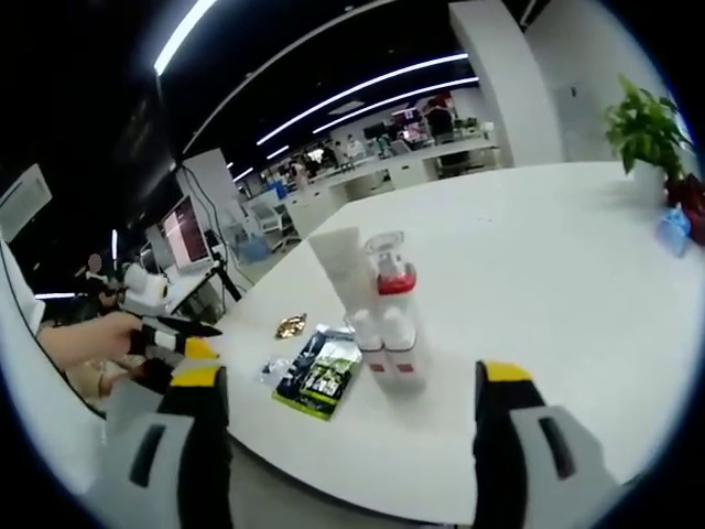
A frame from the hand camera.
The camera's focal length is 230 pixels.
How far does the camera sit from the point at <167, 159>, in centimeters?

39.6 centimeters

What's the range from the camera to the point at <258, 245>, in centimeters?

350.8 centimeters

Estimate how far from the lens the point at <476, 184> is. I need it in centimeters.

78.4 centimeters

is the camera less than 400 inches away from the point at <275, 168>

yes

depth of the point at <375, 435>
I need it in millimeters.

195 millimeters

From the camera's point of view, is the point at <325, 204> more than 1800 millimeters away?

yes

